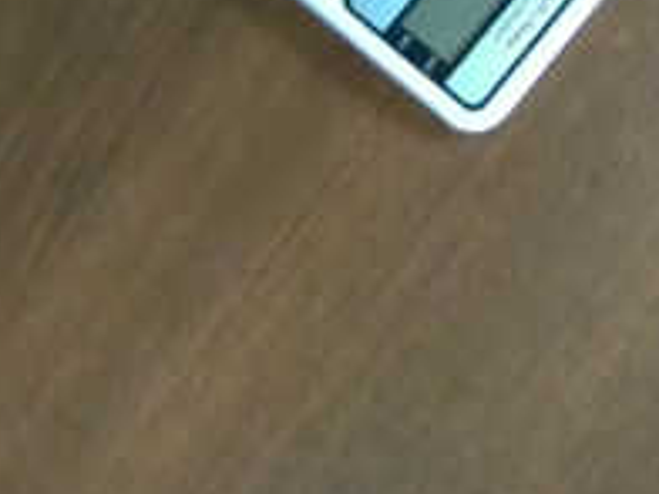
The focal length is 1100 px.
[request] How far is the spot at x=462, y=458 from where the picture was taken?
[A] 55.1cm [B] 34.6cm
[reply] B
[request] I want to know how far the spot at x=156, y=384 is from the spot at x=462, y=458.
[A] 9.9cm [B] 4.2cm [C] 6.4cm
[reply] A
[request] Please tell me the depth of the spot at x=347, y=166 as seen from the camera.
[A] 24.2cm [B] 74.7cm [C] 51.3cm [D] 35.2cm
[reply] D
[request] Report the depth value at the spot at x=539, y=139.
[A] 56.7cm [B] 34.6cm [C] 92.9cm [D] 21.1cm
[reply] B
[request] I'd like the distance from the camera to the spot at x=384, y=193.
[A] 35.1cm [B] 58.6cm
[reply] A
[request] the spot at x=579, y=277 further than 46cm from cam
[A] No [B] Yes
[reply] A
[request] is the camera less than 60cm away from the spot at x=156, y=384
[A] Yes [B] No
[reply] A
[request] depth from camera for the spot at x=472, y=136
[A] 19.7cm [B] 34.8cm
[reply] B
